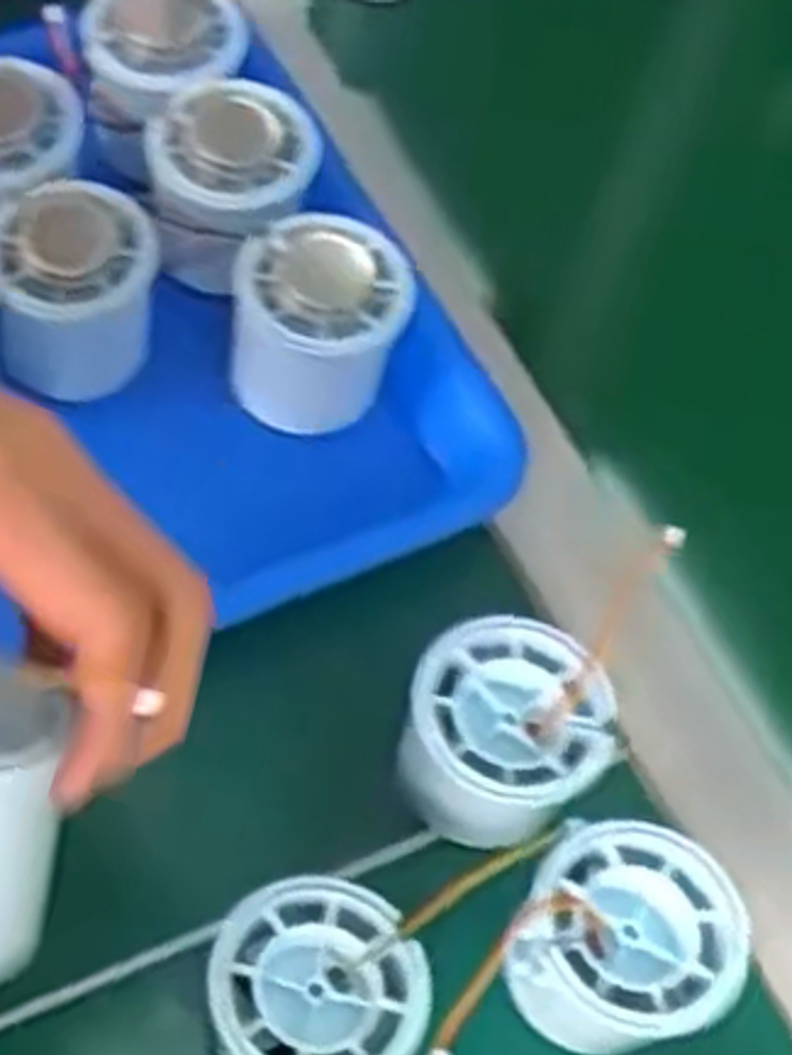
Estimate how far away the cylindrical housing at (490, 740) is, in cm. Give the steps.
Edge pixels: (507, 614), (507, 847)
Physical span ~ 6.9 cm
Apparent span = 847 - 614 = 233 px
Focal length ~ 1500 px
Depth = focal length * physical span / apparent span = 1500 * 6.9 / 233 = 44.4 cm
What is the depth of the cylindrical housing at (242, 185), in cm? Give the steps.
Edge pixels: (227, 77), (227, 295)
Physical span ~ 7.6 cm
Apparent span = 295 - 77 = 218 px
Depth = focal length * physical span / apparent span = 1500 * 7.6 / 218 = 52.3 cm
